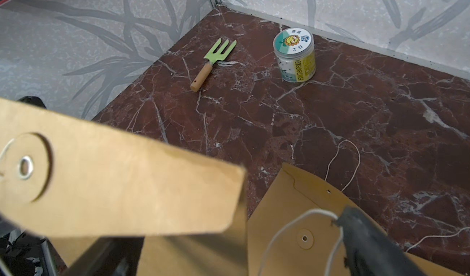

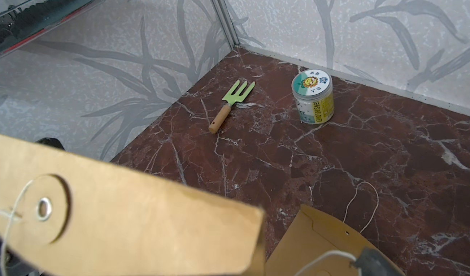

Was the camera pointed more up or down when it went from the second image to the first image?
down
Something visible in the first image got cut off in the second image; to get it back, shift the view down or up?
down
